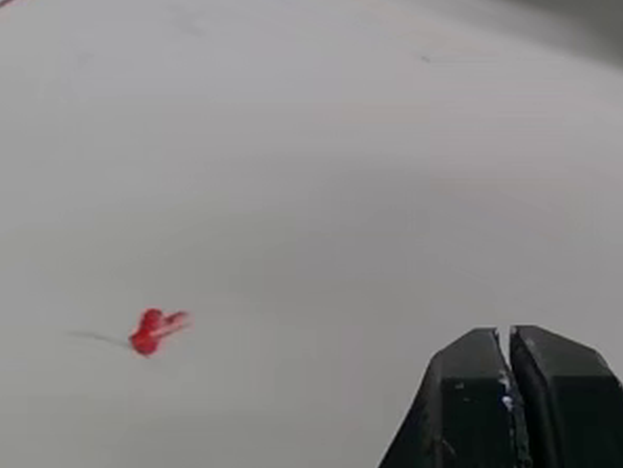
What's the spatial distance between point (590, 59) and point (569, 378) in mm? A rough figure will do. 210
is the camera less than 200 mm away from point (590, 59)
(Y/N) N
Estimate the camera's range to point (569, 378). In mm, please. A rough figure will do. 73
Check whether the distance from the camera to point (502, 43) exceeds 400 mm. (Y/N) N
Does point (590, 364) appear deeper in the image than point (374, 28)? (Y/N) N
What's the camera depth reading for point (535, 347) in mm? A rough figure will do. 81
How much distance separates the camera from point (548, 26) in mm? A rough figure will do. 272
